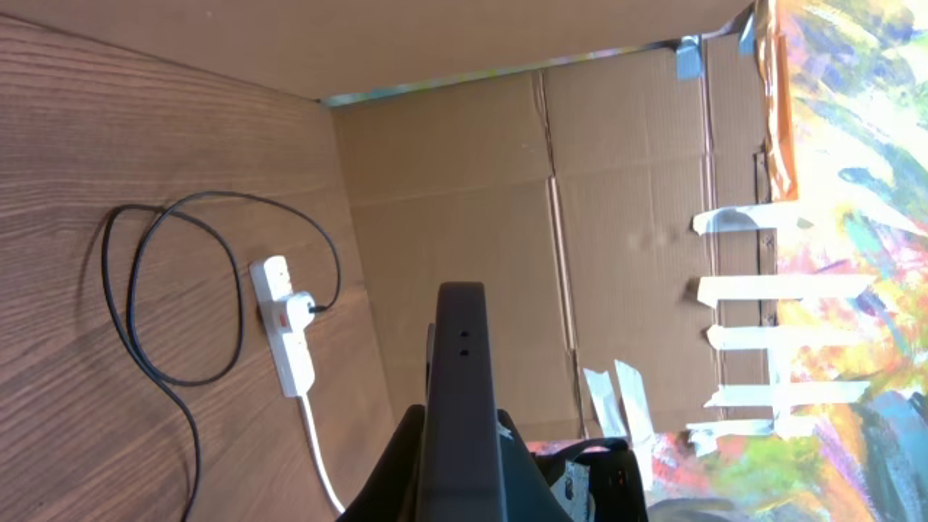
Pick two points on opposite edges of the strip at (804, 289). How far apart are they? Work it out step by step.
Real span ≈ 32.9 cm
Endpoints: (698, 291), (864, 288)
Span in the image = √((864 − 698)² + (291 − 288)²) = 166 px
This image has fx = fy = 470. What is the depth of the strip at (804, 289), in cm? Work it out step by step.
Depth = focal length × real span ÷ span in the image = 470 × 32.9 ÷ 166 = 93.2 cm
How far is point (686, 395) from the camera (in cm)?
102.6
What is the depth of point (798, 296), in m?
0.966
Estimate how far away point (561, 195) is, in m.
0.966
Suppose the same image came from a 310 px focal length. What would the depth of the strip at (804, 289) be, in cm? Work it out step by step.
Depth = focal length × real span ÷ span in the image = 310 × 32.9 ÷ 166 = 61.4 cm
